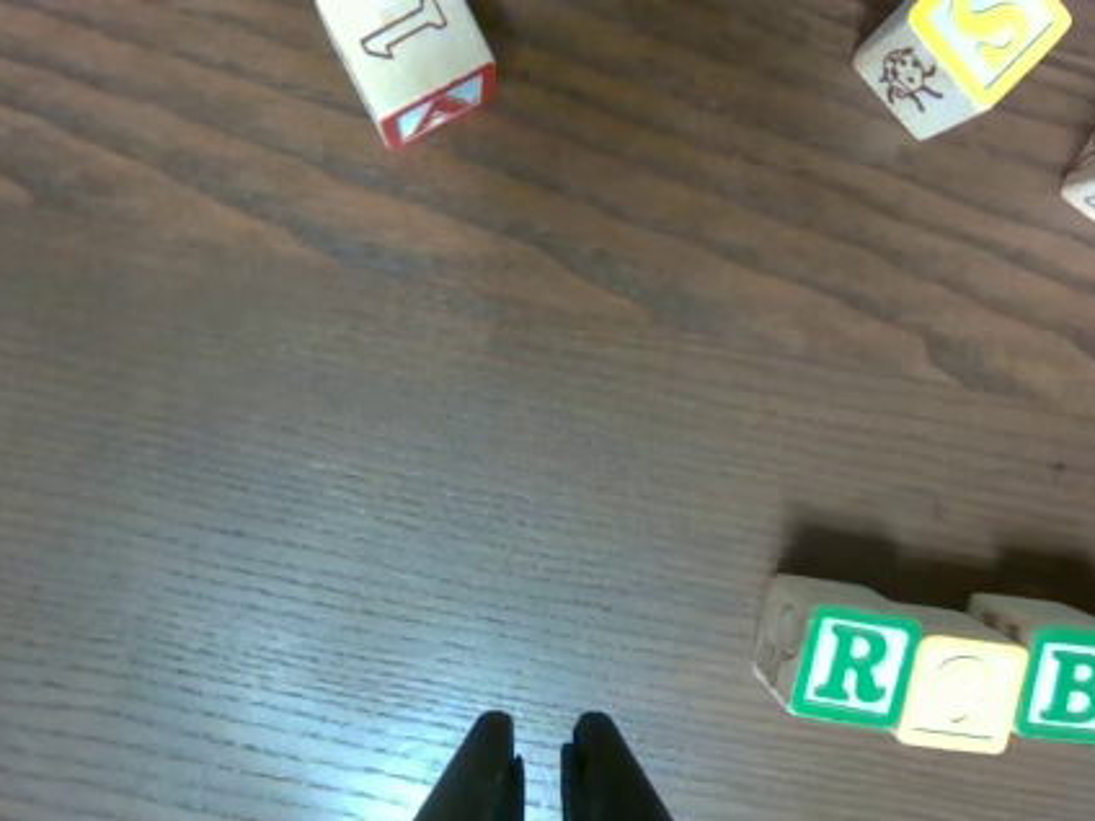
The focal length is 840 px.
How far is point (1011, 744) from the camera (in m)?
0.251
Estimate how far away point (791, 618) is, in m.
0.224
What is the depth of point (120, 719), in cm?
23.0
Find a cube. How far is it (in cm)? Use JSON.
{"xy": [969, 659], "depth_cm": 21.2}
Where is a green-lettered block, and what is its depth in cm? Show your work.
Location: (858, 641)
Edges: (845, 722), (867, 613)
Size in pixels = sqrt((867 - 845)^2 + (722 - 613)^2) = 111 px
Physical size ≈ 2.8 cm
Distance = focal length * physical size / size in pixels = 840 * 2.8 / 111 = 21.2 cm
